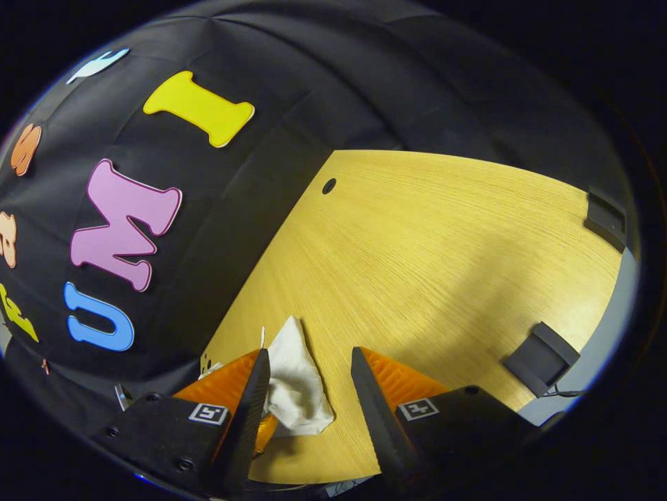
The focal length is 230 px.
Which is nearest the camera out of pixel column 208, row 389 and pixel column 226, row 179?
Pretty sure it's pixel column 208, row 389.

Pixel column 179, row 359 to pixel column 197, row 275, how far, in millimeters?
Approximately 476 mm.

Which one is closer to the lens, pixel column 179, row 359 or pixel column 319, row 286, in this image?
Pixel column 319, row 286.

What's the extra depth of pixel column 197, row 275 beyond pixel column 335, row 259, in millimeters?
139 mm more distance.

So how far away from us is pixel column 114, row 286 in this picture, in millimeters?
It's about 411 mm away.

